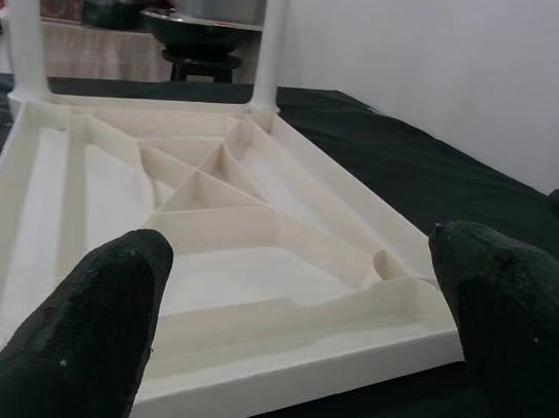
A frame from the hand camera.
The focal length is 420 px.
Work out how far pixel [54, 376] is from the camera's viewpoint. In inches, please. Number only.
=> 2.3
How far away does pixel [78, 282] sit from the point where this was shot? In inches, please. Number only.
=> 2.8
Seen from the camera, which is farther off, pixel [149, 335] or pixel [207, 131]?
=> pixel [207, 131]
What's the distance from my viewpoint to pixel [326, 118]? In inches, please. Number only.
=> 31.0
